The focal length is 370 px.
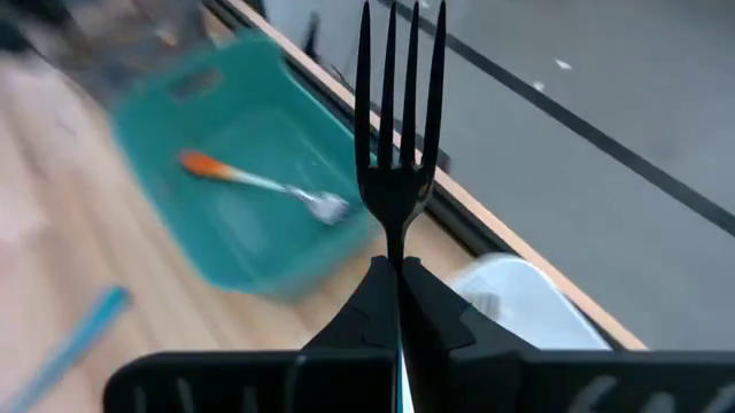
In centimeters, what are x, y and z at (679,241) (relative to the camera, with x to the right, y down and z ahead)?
(100.6, 10.6, 117.4)

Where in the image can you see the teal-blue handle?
[400, 384]

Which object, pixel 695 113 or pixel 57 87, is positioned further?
pixel 695 113

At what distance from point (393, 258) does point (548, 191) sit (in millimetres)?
1332

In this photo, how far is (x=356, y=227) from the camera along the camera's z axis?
0.739ft

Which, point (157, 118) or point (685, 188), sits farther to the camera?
point (685, 188)

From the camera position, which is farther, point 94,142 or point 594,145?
point 594,145

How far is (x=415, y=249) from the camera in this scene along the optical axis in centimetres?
29.7

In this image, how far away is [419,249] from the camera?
29.7 cm

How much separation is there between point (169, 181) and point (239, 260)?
9.9cm

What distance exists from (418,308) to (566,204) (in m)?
1.35

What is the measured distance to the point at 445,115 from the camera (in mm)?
1447

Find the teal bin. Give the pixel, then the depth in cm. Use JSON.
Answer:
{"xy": [258, 230], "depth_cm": 31.0}

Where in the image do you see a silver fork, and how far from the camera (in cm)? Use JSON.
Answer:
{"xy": [396, 197], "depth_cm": 10.5}

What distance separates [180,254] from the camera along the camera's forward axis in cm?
30.7

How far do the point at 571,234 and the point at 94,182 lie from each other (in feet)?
4.14

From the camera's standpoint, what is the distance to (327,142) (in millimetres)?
321

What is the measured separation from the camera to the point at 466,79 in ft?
5.01

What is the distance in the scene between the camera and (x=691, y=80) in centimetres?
148.7

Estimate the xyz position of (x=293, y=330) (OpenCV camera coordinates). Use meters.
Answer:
(-0.052, 0.090, 0.272)
